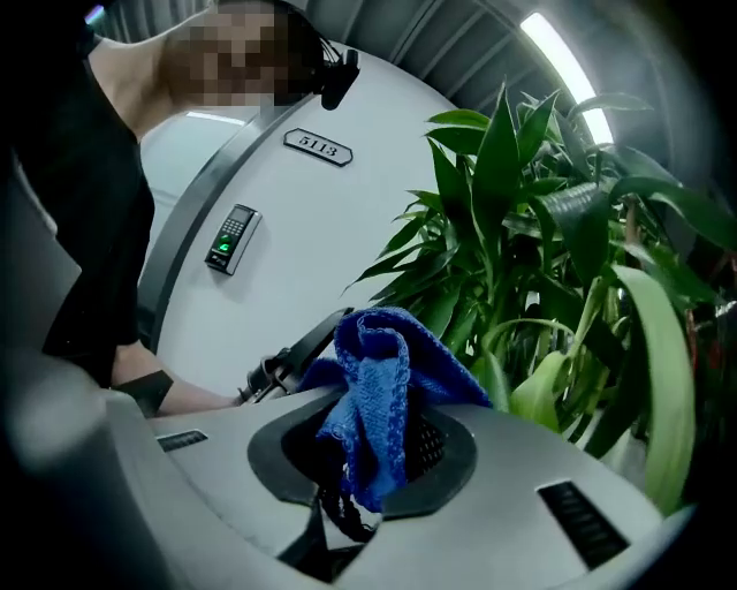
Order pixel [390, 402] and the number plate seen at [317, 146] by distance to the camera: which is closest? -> Pixel [390, 402]
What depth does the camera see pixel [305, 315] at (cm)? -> 44.8 cm
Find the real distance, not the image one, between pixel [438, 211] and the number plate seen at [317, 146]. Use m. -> 0.540 m
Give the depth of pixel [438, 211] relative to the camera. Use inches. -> 10.6 in
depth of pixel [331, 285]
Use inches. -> 18.9 in
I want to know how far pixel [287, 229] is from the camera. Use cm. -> 45.0 cm
